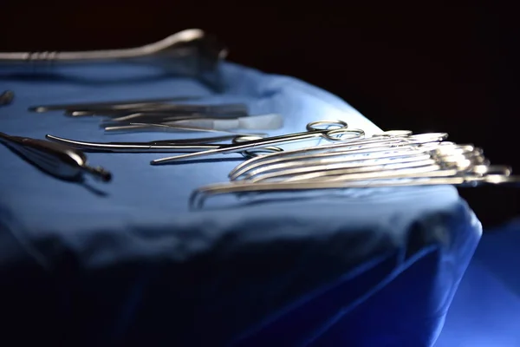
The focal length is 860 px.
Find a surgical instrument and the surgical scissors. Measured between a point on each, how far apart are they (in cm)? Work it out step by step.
Surgical instrument: pixel (351, 184), depth ≈ 60.8 cm
Surgical scissors: pixel (282, 139), depth ≈ 71.1 cm
Difference across the image ≈ 5.9 cm
Depth difference = 71.1 - 60.8 = 10.3 cm
Distance = √(difference across the image² + depth difference²) = √(5.9² + 10.3²) = 11.9 cm
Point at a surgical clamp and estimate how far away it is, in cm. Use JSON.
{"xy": [165, 145], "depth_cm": 71.0}
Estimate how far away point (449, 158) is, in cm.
63.8
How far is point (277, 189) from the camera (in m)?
0.595
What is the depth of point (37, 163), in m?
0.656
